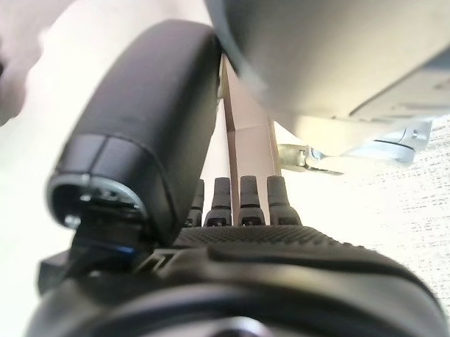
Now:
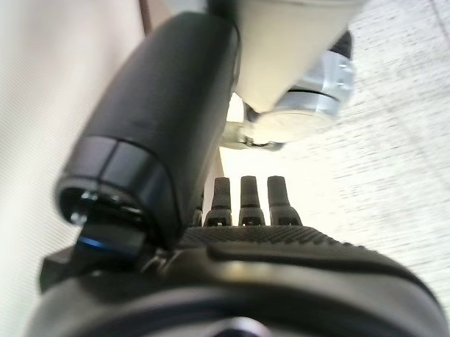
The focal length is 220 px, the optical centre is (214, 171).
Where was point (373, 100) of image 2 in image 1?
out of view
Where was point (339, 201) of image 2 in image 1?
[409, 234]
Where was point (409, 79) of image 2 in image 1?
out of view
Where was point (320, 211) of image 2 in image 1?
[385, 243]
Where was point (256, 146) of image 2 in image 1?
[315, 170]
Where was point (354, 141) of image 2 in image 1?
[430, 169]
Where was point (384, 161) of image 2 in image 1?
out of view
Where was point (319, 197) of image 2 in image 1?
[385, 228]
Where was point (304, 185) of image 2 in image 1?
[367, 213]
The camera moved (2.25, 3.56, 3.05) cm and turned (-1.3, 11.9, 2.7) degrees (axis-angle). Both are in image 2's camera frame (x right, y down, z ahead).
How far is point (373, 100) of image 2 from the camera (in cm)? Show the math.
In image 1: out of view, so can't triangulate
Depth by eye ≈ 49.4 cm
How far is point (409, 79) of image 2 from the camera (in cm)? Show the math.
In image 1: out of view, so can't triangulate
Depth by eye ≈ 47.6 cm
